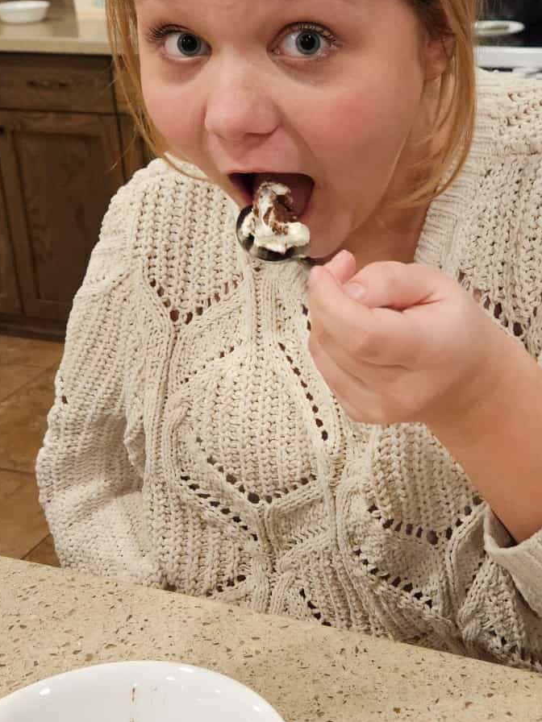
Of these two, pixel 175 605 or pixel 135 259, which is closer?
pixel 175 605

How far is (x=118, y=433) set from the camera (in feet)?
3.55

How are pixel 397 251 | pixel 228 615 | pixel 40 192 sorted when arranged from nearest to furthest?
pixel 228 615
pixel 397 251
pixel 40 192

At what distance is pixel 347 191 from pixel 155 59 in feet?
0.50

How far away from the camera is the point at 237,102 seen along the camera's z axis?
0.69 m

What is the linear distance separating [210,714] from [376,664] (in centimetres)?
15

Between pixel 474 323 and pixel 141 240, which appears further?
pixel 141 240

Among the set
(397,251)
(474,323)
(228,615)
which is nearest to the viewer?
(474,323)

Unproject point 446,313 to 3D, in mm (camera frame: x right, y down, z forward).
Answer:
(98, -26, 618)

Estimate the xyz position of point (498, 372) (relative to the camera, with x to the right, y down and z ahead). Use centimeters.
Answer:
(13, 1, 65)

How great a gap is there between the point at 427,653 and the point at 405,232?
1.25 ft

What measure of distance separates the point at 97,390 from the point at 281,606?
0.26m

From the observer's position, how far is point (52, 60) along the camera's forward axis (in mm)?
2857

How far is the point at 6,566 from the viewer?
0.88 metres

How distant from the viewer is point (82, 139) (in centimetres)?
292

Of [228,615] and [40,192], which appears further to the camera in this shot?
[40,192]

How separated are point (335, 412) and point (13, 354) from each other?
7.94ft

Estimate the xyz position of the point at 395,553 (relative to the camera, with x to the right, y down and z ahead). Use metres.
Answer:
(0.11, 0.16, 0.94)

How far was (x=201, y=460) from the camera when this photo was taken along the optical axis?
0.99 m

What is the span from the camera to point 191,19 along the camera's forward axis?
27.5 inches

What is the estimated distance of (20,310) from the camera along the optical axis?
3258mm

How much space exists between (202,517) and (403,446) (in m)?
0.21

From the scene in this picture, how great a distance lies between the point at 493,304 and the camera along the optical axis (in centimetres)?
92
